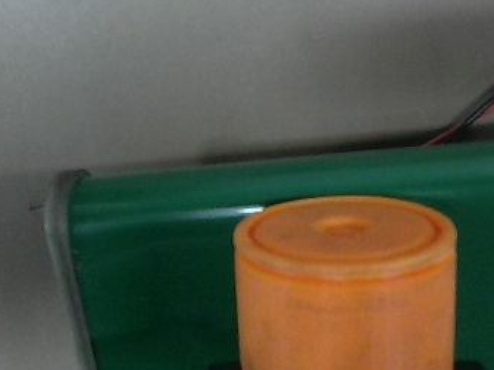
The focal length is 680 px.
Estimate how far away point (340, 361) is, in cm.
12.8
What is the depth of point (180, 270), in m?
0.176
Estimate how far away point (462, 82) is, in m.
0.231
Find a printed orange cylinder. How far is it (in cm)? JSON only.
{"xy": [347, 278], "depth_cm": 12.5}
